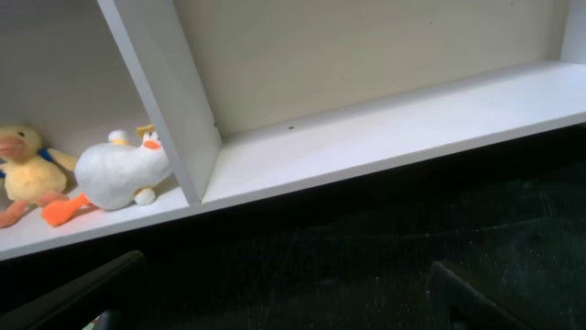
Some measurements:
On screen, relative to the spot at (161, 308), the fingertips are higher.
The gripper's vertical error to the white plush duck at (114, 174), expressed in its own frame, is 8.5cm down.
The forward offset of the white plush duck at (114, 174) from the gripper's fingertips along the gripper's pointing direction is 20.3cm.
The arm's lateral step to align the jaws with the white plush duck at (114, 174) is 19.4cm to the left.
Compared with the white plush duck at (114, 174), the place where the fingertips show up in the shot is lower.
